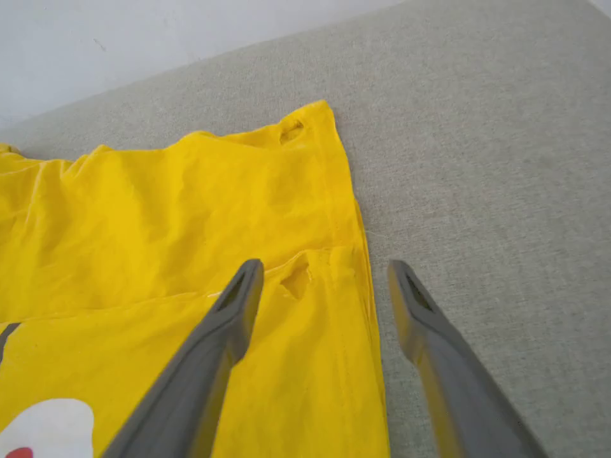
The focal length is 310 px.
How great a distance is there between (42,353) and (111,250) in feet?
0.23

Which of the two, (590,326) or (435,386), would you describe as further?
(590,326)

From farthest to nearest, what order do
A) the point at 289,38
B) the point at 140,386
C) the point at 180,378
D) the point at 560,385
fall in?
the point at 289,38 > the point at 140,386 > the point at 560,385 > the point at 180,378

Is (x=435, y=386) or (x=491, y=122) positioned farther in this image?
(x=491, y=122)

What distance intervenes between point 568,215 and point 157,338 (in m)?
0.23

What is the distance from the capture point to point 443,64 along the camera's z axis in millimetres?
237

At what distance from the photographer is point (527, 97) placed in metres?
0.20

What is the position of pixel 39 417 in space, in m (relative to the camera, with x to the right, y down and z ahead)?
(-0.145, 0.103, 0.173)

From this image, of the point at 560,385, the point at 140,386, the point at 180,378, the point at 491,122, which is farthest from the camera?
the point at 491,122

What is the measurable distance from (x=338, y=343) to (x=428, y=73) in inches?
8.29

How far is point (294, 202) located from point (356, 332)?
0.08 metres

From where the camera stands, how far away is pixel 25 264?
22.3cm

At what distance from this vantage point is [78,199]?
24.1cm

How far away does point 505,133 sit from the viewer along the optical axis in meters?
0.19

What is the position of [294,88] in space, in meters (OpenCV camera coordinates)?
(-0.009, -0.118, 0.263)

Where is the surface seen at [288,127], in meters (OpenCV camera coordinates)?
(-0.012, -0.073, 0.227)

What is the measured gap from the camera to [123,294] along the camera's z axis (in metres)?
0.20

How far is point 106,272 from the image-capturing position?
208 millimetres

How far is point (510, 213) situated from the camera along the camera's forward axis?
0.548 feet

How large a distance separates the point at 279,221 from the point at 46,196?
0.609 ft

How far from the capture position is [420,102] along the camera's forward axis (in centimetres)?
22.1

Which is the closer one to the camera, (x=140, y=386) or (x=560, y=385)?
(x=560, y=385)

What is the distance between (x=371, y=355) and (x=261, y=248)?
84 mm
